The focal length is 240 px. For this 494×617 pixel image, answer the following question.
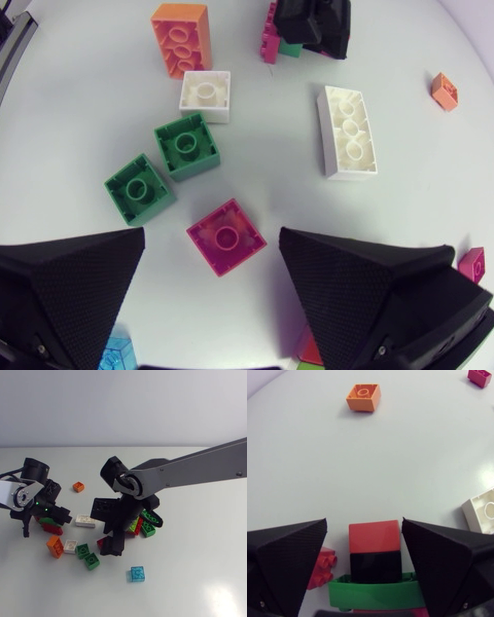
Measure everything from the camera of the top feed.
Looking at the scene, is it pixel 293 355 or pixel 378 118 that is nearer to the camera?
pixel 293 355

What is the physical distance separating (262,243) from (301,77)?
13.5cm

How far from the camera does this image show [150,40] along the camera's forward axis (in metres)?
0.176

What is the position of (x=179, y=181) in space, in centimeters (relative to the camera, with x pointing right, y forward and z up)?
(-4.4, 14.8, 0.2)

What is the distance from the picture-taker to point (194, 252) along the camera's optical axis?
14.0 cm

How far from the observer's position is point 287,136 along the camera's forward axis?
6.38 inches

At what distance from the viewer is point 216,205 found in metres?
0.147

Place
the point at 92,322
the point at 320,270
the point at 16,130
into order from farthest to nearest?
the point at 16,130, the point at 320,270, the point at 92,322

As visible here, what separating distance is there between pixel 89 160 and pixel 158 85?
80mm

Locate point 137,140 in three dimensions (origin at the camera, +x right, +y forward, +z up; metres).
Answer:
(-0.078, 0.153, 0.032)

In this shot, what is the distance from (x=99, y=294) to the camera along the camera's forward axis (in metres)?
0.063

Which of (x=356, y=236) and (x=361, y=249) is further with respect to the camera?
(x=356, y=236)

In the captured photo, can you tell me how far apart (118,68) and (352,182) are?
0.215m

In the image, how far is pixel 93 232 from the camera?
0.444 feet

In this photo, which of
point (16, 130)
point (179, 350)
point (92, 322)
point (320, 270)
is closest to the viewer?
point (92, 322)

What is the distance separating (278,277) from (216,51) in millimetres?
182

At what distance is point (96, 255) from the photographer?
0.206 ft

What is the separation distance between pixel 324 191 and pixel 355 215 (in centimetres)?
3.0

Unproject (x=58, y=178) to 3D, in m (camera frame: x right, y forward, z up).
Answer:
(-0.148, 0.141, 0.003)

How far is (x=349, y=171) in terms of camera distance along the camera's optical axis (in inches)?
5.34

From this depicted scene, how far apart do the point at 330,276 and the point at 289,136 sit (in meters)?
0.109

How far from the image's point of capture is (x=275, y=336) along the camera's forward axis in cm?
13.1
